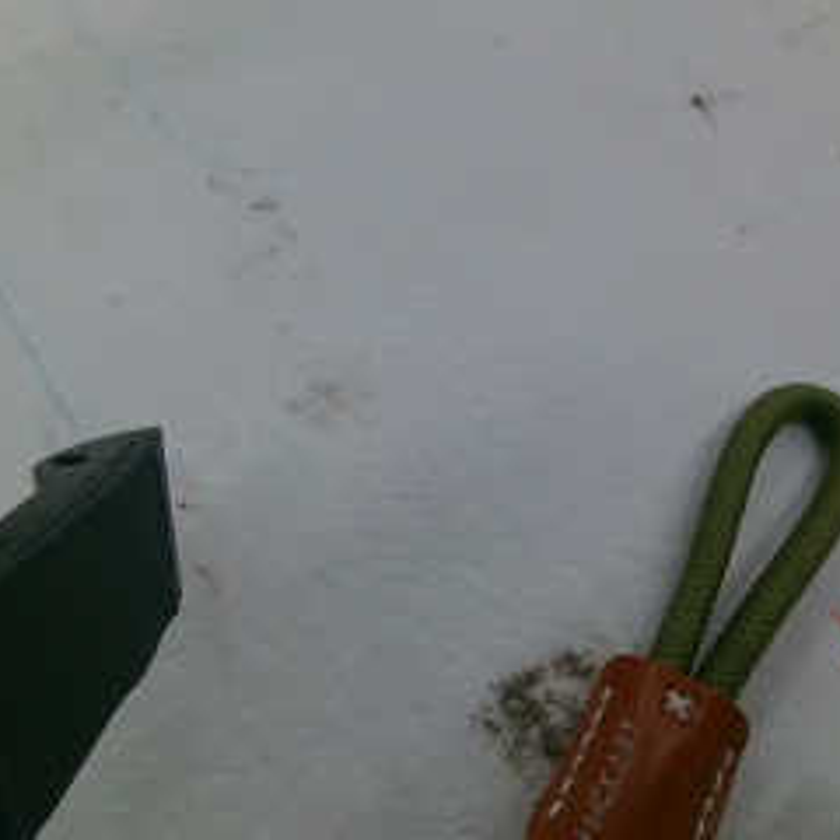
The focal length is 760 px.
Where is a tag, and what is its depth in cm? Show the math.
Position in the image: (645, 778)
Endpoints: (571, 743), (727, 795)
Size in the image = √((727 - 571)² + (795 - 743)²) = 164 px
Physical size ≈ 2.3 cm
Depth = focal length · physical size / size in the image = 760 · 2.3 / 164 = 10.7 cm
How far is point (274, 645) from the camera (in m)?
0.130
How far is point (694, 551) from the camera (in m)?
0.133
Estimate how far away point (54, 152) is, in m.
0.187
